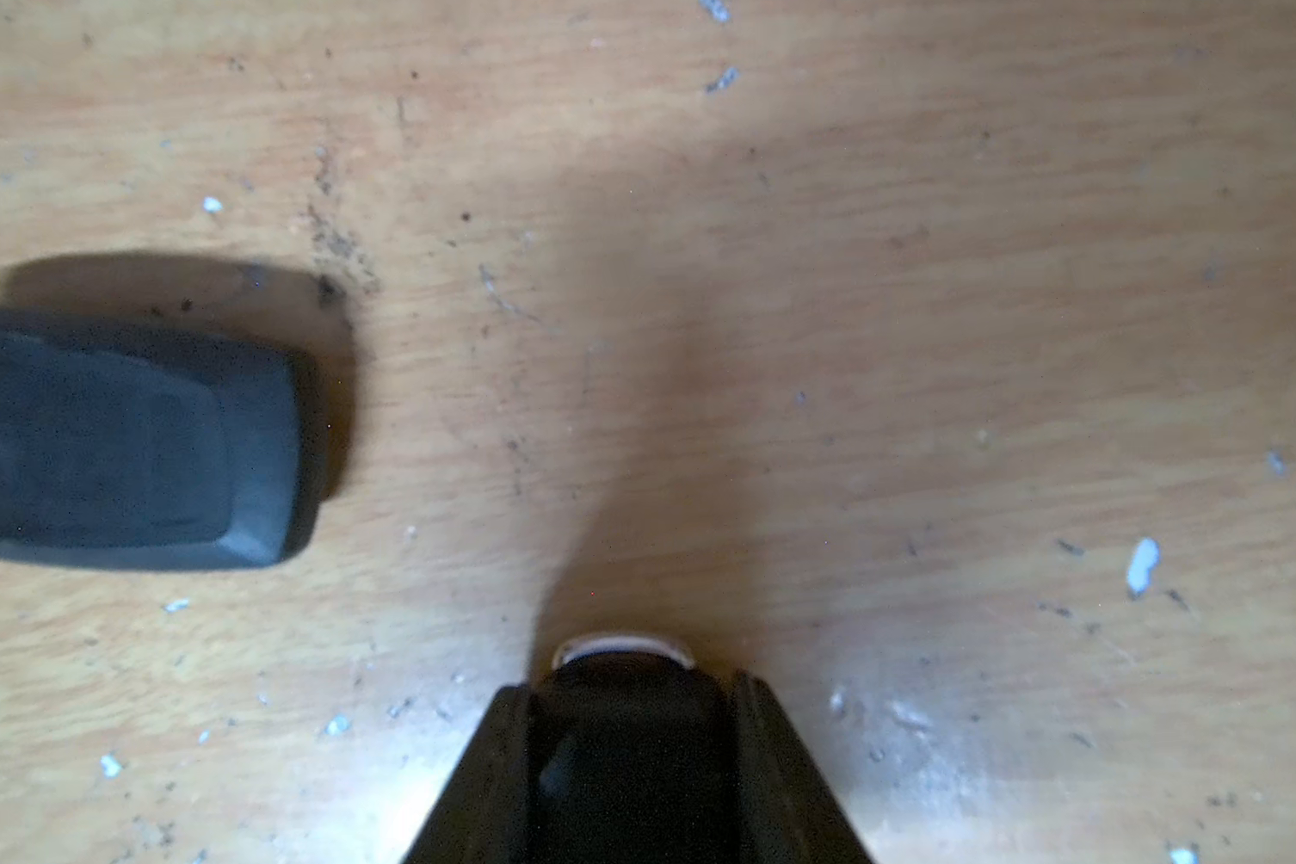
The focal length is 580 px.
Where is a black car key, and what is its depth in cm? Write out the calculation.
Pixel: (107, 443)
Edges: (101, 567), (126, 322)
Apparent size = sqrt((126 - 101)^2 + (567 - 322)^2) = 246 px
Actual size: about 3.6 cm
Distance = focal length * actual size / apparent size = 580 * 3.6 / 246 = 8.5 cm
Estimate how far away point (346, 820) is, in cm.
10.5
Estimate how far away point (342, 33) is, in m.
0.10
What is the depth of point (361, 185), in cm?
10.0
